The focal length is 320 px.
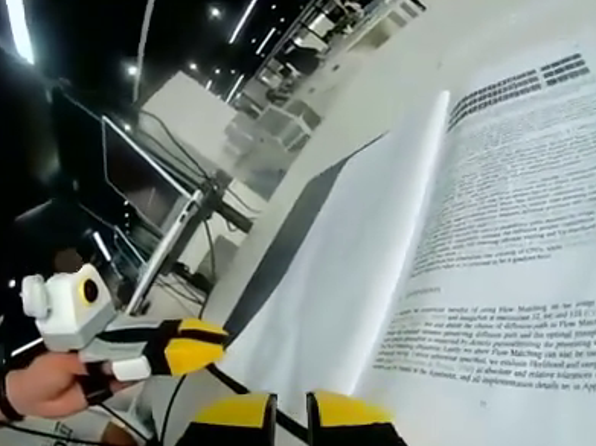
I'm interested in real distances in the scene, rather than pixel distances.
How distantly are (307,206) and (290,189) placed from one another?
0.164 metres

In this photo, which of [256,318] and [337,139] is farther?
[337,139]

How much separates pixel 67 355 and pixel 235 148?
411.0 centimetres

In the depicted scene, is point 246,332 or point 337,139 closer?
point 246,332

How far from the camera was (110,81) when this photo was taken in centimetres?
335.8

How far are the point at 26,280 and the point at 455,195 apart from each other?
342mm

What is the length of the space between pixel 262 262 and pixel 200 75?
503.0 centimetres

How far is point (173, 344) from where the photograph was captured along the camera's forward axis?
246 mm

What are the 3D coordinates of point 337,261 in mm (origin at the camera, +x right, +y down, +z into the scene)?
(32, 30, 256)

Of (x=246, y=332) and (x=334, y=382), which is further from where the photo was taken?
(x=246, y=332)

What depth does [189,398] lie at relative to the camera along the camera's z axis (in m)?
0.325

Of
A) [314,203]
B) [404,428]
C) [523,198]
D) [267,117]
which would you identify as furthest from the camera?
[267,117]

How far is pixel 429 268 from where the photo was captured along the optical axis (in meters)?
0.157

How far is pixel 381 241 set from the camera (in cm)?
21.5

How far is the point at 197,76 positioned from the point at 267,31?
139.6 cm

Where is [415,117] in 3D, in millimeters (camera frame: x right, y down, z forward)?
(123, -113, 312)

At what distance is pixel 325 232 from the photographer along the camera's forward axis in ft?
1.057

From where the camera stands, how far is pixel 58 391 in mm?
217

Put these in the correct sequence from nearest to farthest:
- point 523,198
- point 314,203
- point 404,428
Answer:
point 404,428 < point 523,198 < point 314,203

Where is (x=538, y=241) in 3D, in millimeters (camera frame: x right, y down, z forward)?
(100, 5, 107)

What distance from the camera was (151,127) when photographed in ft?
13.787

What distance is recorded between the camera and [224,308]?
450 millimetres

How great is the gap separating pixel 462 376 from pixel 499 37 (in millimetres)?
360
